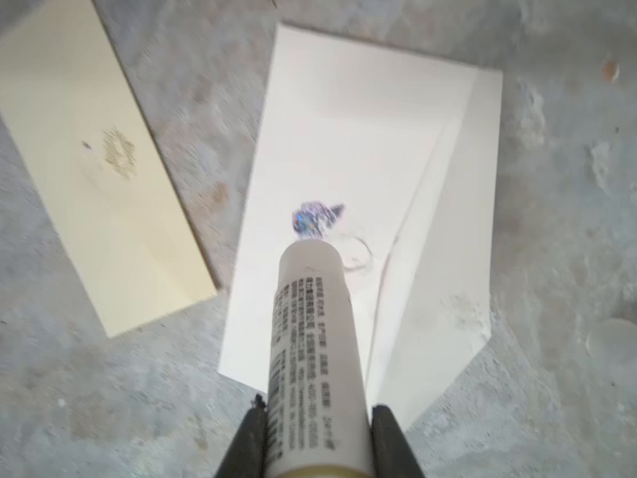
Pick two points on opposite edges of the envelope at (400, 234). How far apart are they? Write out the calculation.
Physical size ~ 14.8 cm
Opposite edges: (244, 207), (492, 251)
Size in the image = sqrt((492 - 244)**2 + (251 - 207)**2) = 252 px
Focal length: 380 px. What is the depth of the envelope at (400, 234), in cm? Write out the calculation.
Distance from the camera = focal length * physical size / size in the image = 380 * 14.8 / 252 = 22.3 cm
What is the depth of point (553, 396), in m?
0.215
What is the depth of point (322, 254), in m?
0.134
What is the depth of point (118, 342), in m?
0.300
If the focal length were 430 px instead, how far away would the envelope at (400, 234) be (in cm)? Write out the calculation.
Distance from the camera = focal length * physical size / size in the image = 430 * 14.8 / 252 = 25.3 cm
